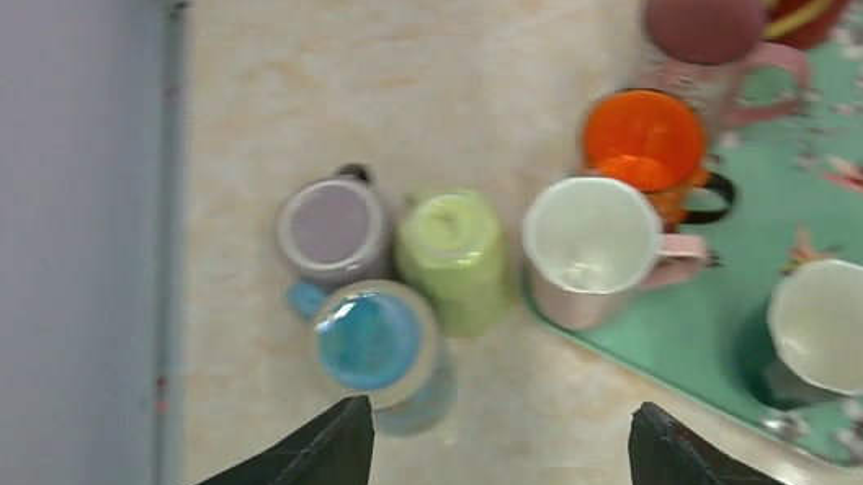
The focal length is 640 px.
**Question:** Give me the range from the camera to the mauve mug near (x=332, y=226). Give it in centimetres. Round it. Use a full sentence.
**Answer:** The camera is separated from the mauve mug near (x=332, y=226) by 44 cm.

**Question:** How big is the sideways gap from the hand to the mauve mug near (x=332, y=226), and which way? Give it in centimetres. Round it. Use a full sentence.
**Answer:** The left/right gap between the gripper fingers and the mauve mug near (x=332, y=226) measures 11 cm to the left.

